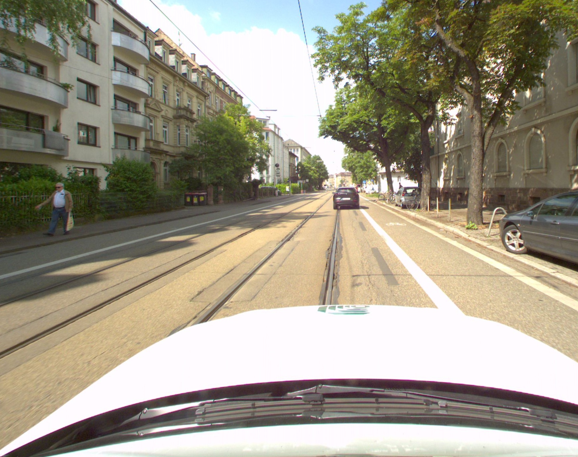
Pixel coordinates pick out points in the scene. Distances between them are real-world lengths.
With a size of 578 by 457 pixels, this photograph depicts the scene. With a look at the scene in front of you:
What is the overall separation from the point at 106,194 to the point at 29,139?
4.24 metres

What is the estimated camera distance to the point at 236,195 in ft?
118

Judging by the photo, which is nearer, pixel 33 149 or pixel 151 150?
pixel 33 149

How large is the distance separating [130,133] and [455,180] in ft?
86.3

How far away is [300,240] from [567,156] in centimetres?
1086

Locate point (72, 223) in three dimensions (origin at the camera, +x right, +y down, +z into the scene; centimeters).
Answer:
(-724, -29, 1239)

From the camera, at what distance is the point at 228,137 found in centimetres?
3116

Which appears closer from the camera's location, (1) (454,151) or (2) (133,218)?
(2) (133,218)

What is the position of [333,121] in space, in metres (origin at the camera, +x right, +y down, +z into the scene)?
(4.07, -9.38, 27.21)

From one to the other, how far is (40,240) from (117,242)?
8.67 ft

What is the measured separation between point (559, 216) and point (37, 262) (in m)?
10.8

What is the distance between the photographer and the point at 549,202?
18.4ft

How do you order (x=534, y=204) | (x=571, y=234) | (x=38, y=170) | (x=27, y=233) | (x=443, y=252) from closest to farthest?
(x=571, y=234), (x=534, y=204), (x=443, y=252), (x=27, y=233), (x=38, y=170)

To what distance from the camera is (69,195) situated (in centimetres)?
1219

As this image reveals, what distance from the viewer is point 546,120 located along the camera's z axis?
11455mm

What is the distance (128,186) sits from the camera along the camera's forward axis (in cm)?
1867

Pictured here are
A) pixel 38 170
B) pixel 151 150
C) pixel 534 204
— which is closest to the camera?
pixel 534 204

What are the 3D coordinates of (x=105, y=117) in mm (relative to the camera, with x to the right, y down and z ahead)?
(-12938, -7987, 24567)

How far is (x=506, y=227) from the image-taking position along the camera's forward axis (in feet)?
22.0

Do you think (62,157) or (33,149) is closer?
(33,149)

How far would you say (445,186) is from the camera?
2514 centimetres

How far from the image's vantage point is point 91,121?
76.9 feet

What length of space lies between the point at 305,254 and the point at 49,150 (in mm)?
18236
